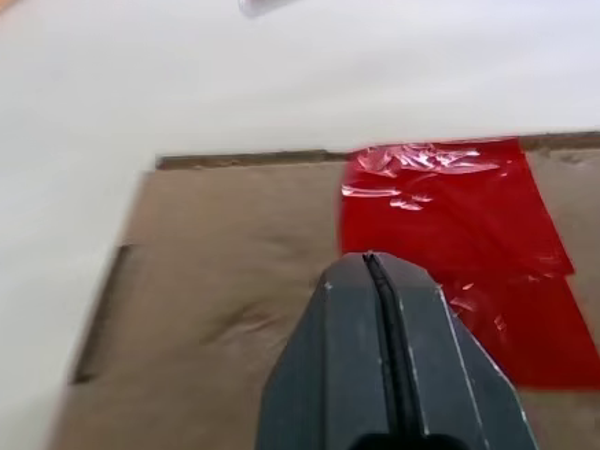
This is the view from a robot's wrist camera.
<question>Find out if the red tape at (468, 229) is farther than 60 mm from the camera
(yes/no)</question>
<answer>Yes</answer>
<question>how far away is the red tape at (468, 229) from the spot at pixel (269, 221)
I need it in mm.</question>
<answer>45 mm</answer>
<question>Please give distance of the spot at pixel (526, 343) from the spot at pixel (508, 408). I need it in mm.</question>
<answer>46 mm</answer>
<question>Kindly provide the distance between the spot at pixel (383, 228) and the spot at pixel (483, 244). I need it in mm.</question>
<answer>22 mm</answer>
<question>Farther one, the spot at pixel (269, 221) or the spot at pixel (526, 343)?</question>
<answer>The spot at pixel (269, 221)</answer>
